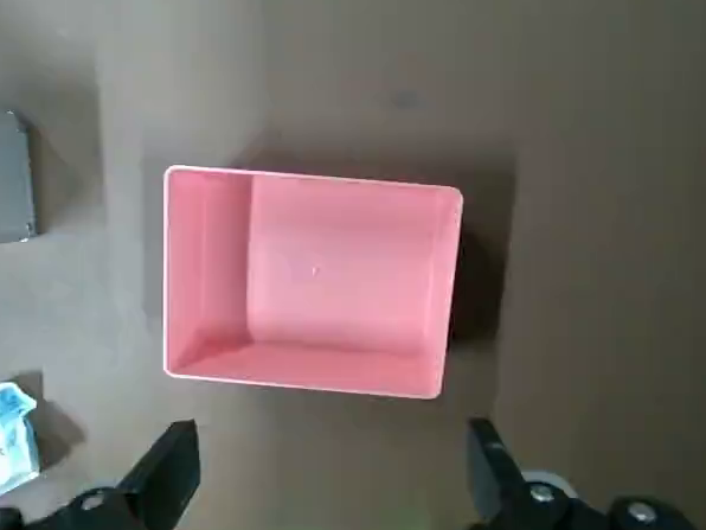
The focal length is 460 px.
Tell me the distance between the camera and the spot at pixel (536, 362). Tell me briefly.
61.8 centimeters from the camera.
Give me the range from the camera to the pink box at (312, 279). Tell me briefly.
About 60.5 centimeters.
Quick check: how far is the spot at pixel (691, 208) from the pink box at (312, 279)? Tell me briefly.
I get 49.6 centimeters.
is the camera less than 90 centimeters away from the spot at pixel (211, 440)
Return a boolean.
true
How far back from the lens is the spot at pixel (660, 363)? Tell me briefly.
It's 61.2 centimeters away.
